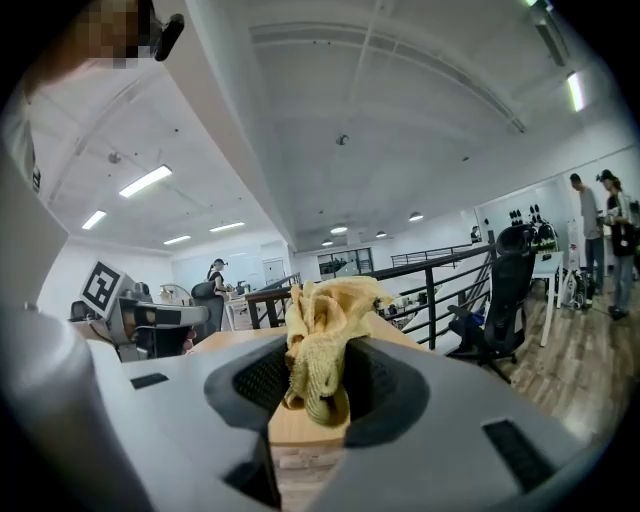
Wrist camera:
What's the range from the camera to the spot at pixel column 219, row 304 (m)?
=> 1.222 m
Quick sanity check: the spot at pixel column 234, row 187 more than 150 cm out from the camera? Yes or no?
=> Yes
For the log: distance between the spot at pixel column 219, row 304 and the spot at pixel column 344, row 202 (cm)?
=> 478.2 cm
